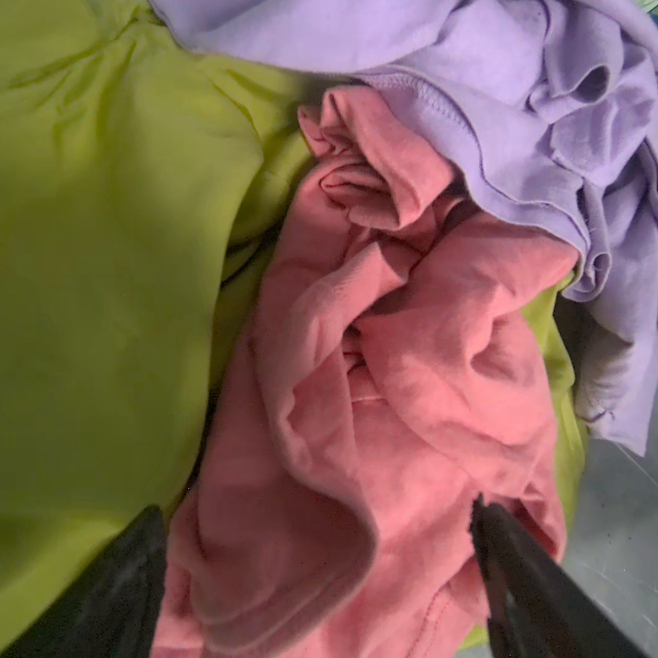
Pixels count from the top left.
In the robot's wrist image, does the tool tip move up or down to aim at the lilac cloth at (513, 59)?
Up.
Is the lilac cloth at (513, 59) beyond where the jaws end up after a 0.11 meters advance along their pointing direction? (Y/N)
Y.
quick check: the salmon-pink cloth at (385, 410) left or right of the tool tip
Right.
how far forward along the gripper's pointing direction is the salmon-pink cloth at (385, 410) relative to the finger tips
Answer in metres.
0.056 meters.
